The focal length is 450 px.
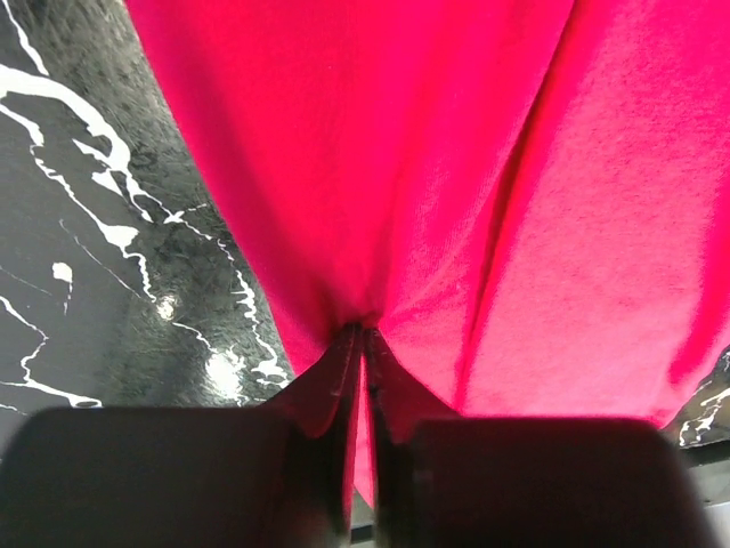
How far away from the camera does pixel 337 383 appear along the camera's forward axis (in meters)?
0.09

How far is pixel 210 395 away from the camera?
0.541 ft

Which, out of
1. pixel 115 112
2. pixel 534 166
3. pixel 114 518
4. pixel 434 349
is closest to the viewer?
pixel 114 518

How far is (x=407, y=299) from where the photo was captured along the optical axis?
136 mm

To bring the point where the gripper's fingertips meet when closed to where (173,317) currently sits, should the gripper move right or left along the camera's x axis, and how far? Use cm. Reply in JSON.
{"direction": "left", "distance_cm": 5.6}

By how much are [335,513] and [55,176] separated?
9.1 cm

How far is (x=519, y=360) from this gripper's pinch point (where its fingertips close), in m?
0.06

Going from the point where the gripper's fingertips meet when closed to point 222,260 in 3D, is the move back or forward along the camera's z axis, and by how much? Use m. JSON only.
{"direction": "back", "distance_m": 0.029}

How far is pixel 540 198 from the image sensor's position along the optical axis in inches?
4.68

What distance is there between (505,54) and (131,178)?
0.281ft

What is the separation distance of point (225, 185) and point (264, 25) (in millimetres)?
36

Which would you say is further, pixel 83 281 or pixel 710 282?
pixel 710 282

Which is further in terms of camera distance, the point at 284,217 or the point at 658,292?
the point at 658,292

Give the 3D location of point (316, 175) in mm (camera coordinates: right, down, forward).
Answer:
(-12, -24, 106)

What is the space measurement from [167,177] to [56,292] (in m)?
0.05

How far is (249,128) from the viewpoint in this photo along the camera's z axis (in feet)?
0.32

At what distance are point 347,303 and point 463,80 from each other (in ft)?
0.23

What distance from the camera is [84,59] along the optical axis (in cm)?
8.2

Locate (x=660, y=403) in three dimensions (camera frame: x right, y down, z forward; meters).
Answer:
(0.137, 0.058, 0.205)

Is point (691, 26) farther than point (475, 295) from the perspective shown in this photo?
No

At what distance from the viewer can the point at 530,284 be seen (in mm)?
142

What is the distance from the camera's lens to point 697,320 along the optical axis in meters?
0.17

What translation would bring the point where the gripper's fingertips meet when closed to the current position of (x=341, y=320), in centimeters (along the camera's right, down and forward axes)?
(-0.6, -0.6, -1.0)

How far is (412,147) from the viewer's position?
10.3cm

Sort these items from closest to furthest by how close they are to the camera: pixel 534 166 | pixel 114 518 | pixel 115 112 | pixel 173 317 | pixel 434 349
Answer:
1. pixel 114 518
2. pixel 115 112
3. pixel 534 166
4. pixel 173 317
5. pixel 434 349

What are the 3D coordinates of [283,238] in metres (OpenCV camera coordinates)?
(-0.022, -0.010, 0.116)

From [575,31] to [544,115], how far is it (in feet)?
0.06
